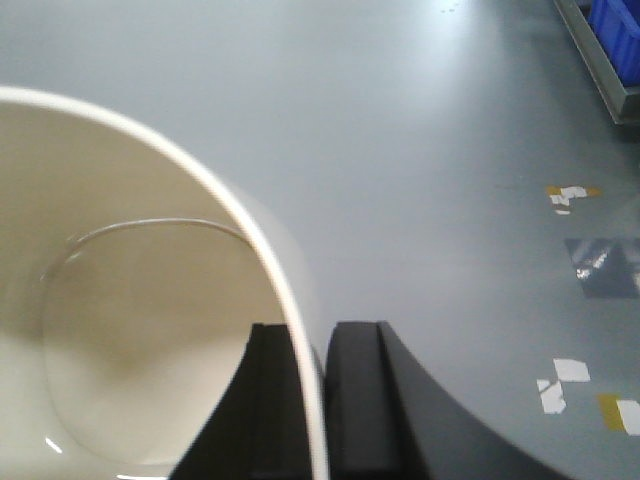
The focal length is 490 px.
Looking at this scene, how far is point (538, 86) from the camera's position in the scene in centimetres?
164.7

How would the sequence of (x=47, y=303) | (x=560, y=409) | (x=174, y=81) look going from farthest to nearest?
(x=174, y=81) > (x=560, y=409) > (x=47, y=303)

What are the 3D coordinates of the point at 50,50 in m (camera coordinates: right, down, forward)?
(-1.082, -0.693, 2.010)

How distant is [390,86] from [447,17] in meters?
0.48

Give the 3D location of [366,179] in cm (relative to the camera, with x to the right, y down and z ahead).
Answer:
(13.5, -12.7, 144.3)

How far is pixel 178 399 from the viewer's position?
0.546 feet

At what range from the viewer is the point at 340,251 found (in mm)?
1290

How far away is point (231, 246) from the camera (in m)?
0.17

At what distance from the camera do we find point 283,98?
170.9 cm

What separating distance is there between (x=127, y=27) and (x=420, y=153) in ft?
4.55

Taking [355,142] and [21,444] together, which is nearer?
[21,444]

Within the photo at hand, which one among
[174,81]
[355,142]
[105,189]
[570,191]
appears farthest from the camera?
[174,81]

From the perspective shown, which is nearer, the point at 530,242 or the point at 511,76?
the point at 530,242

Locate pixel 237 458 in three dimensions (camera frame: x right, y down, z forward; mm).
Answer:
(-12, 35, 74)

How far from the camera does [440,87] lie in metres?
1.68

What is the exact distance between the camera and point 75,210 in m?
0.15

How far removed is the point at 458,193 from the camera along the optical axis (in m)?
1.38

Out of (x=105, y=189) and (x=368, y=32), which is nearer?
(x=105, y=189)

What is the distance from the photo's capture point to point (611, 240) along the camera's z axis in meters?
1.25

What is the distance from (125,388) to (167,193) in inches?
2.77

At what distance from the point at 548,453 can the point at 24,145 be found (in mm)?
1087

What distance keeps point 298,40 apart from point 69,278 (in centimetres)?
190.0

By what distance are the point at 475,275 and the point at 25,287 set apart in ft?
3.81
